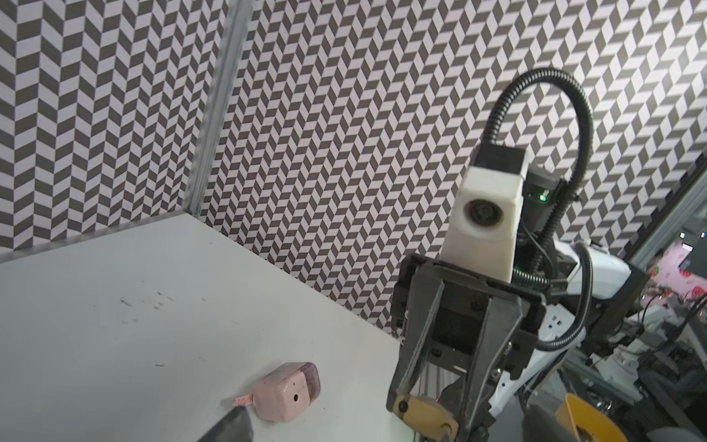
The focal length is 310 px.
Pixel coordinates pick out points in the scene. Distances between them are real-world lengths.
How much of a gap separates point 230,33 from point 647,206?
0.967m

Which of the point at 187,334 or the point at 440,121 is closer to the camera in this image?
the point at 187,334

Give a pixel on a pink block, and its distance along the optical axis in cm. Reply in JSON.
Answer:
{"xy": [287, 392], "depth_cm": 42.4}

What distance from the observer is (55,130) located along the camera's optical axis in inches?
21.09

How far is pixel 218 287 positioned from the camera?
2.113 ft

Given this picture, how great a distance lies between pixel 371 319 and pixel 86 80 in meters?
0.726

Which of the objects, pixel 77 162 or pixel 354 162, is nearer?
pixel 77 162

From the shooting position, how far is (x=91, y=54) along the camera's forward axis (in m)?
0.536

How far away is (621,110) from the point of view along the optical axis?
585 mm

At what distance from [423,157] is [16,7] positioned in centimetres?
64.7

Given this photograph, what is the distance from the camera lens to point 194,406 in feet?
1.406

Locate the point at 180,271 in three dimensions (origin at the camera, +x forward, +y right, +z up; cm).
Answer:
(63.8, -33.7, -9.9)

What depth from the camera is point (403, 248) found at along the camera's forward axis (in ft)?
2.559

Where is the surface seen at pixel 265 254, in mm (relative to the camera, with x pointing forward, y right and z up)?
(879, -237, -95)

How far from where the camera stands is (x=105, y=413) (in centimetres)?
38.4

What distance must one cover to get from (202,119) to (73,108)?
26.7 centimetres

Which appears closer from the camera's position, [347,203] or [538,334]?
[538,334]

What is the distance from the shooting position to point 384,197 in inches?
29.99
